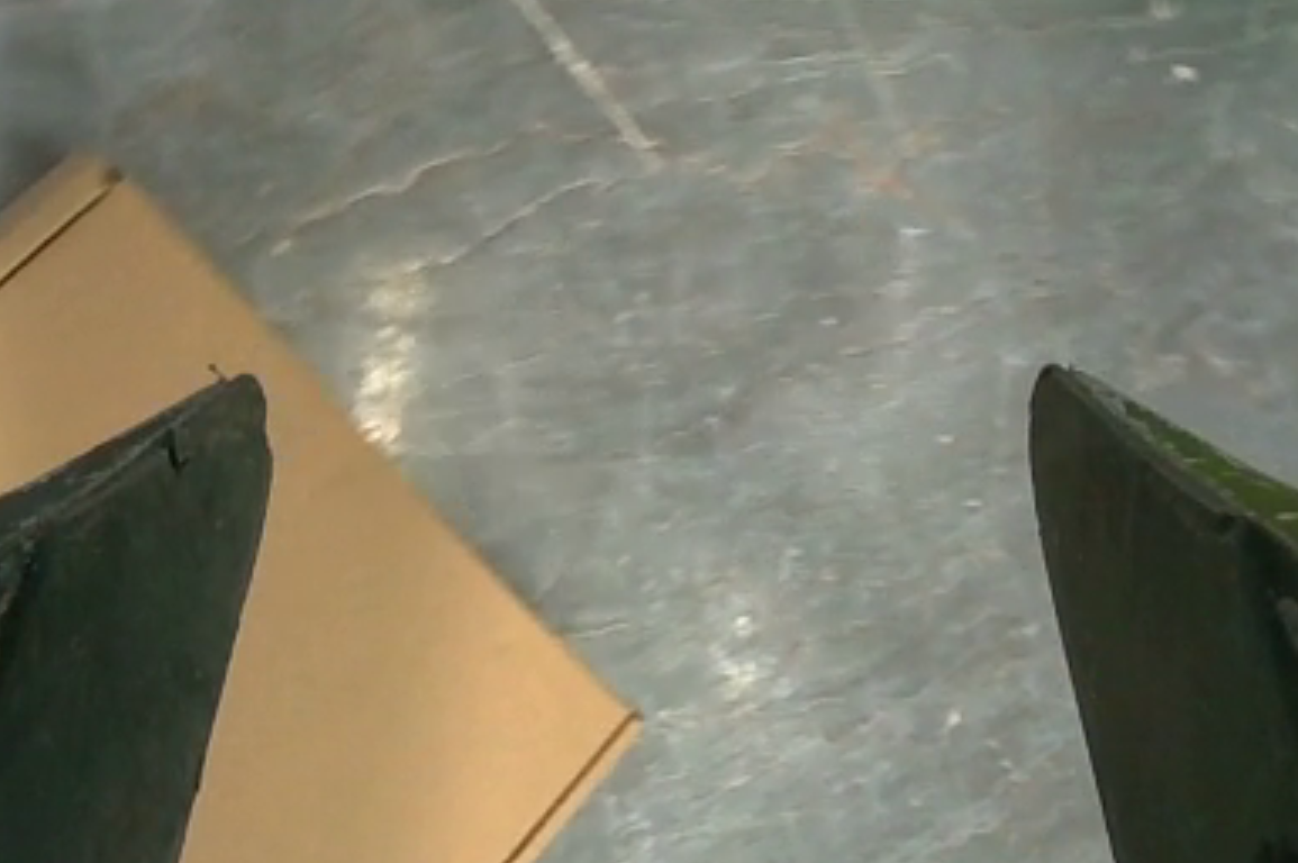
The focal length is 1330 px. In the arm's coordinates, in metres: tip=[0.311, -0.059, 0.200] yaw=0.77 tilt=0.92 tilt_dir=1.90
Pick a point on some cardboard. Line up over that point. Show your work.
Cardboard: at (409, 743)
Spot straight below the gripper: (268, 280)
Error right in the image ~ 0.016 m
Error up in the image ~ -0.099 m
Image right, in the arm's axes = (cos(yaw), sin(yaw)) = (cos(0.77), sin(0.77)) = (0.718, 0.696)
Image up, in the arm's axes = (-sin(yaw), cos(yaw)) = (-0.696, 0.718)
Move = error right * image right + error up * image up = 0.016 * (0.718, 0.696) + (-0.099) * (-0.696, 0.718) = (0.080, -0.060) m
Target = tip + move = (0.311, -0.059) + (0.080, -0.060) = (0.391, -0.119) m
Length of the move = sqrt(0.080**2 + (-0.060)**2) = 0.100 m
Lined up already (within 0.02 m)? 0.100 >= 0.02, so no
